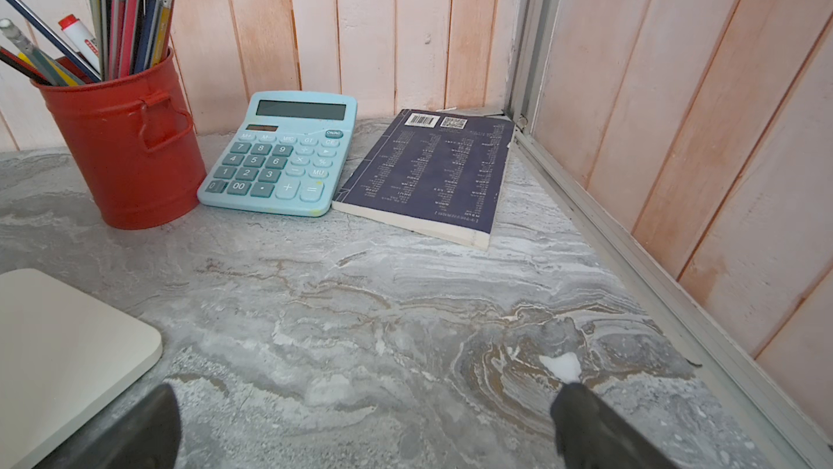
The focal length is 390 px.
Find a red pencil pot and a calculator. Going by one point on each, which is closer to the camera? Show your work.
Red pencil pot: at (125, 124), depth ≈ 28.8 cm
Calculator: at (277, 170), depth ≈ 36.0 cm
Compare the depths: 28.8 < 36.0
Answer: red pencil pot
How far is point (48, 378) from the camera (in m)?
0.23
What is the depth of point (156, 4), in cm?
26.9
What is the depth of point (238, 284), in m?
0.28
